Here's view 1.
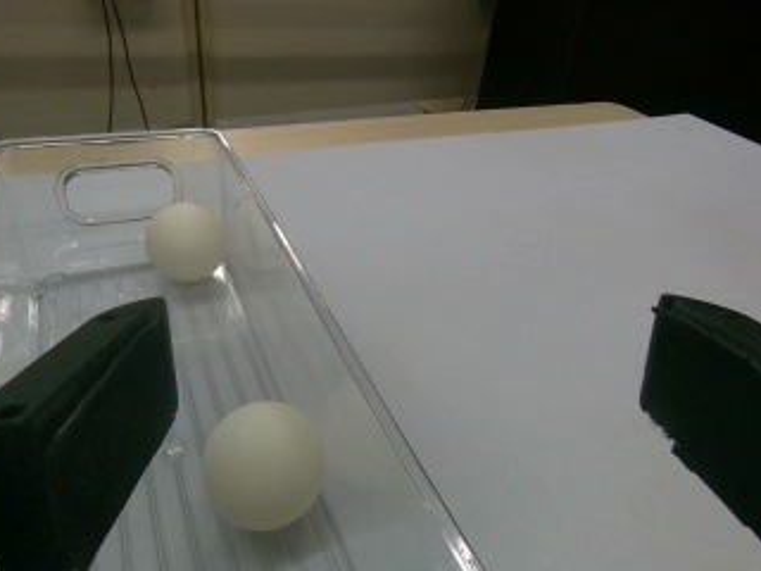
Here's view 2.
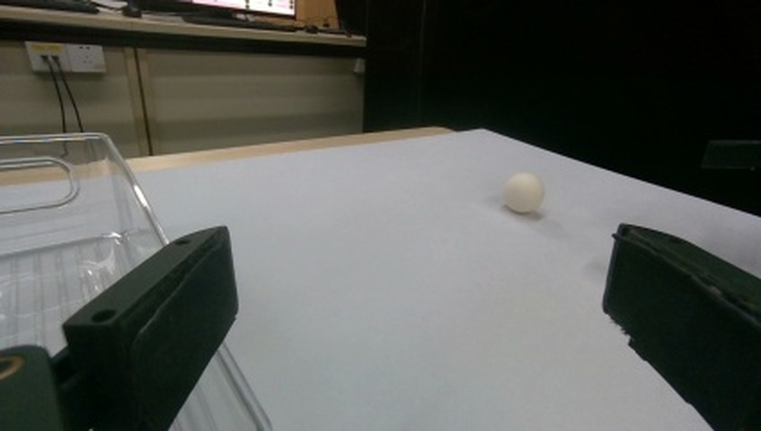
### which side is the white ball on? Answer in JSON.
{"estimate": "right"}

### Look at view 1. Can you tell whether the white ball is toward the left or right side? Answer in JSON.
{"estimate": "left"}

